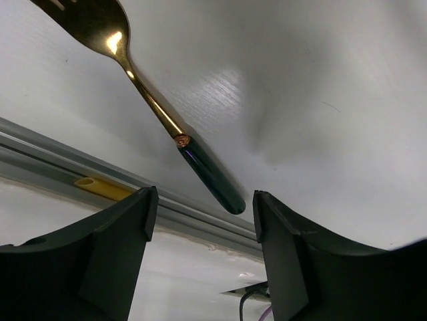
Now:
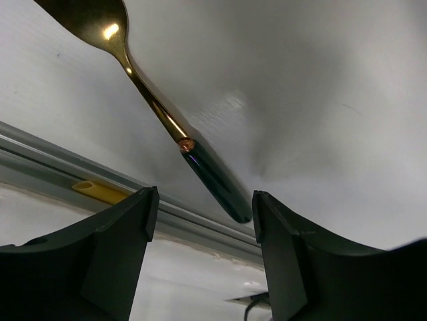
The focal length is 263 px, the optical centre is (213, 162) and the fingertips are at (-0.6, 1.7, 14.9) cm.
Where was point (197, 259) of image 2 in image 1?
[193, 252]
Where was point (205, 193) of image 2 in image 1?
[201, 186]
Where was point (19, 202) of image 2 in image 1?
[25, 197]
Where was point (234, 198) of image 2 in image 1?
[228, 191]
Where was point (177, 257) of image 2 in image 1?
[175, 250]
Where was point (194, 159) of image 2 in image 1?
[190, 154]
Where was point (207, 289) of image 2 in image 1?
[203, 282]
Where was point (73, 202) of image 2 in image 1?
[76, 197]
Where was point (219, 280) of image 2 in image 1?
[215, 272]
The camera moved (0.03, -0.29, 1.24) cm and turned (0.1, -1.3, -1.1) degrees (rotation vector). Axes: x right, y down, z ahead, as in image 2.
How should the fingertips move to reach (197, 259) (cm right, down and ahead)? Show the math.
In image 1: (193, 252)
Lens distortion: small
Corrected for the turn = (193, 252) rotated by (-0.1, 1.3, 1.1) degrees = (197, 252)
Shift in y = 252 − 259 = -7 px, too small to triangulate
Estimated depth ≈ 24.2 cm
Right of the camera = (x − centre x) × depth ÷ focal length = (197 − 213) × 24.2 ÷ 263 = -1.5 cm
Down from the camera = (y − centre y) × depth ÷ focal length = (259 − 162) × 24.2 ÷ 263 = 8.9 cm
Offset = (right, down, depth) − fingertips = (-1.5, 8.9, 24.2) − (-0.6, 1.7, 14.9) = (-0.9, 7.2, 9.3) cm
Between the fingers? no
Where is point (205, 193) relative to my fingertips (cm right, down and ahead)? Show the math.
In image 1: (201, 186)
Lens distortion: small
Corrected for the turn = (201, 186) rotated by (-0.1, 1.3, 1.1) degrees = (207, 186)
Shift in y = 186 − 193 = -7 px, too small to triangulate
Estimated depth ≈ 17.0 cm
Right of the camera = (x − centre x) × depth ÷ focal length = (205 − 213) × 17.0 ÷ 263 = -0.5 cm
Down from the camera = (y − centre y) × depth ÷ focal length = (193 − 162) × 17.0 ÷ 263 = 2.0 cm
Offset = (right, down, depth) − fingertips = (-0.5, 2.0, 17.0) − (-0.6, 1.7, 14.9) = (0.1, 0.3, 2.1) cm
Between the fingers? maybe
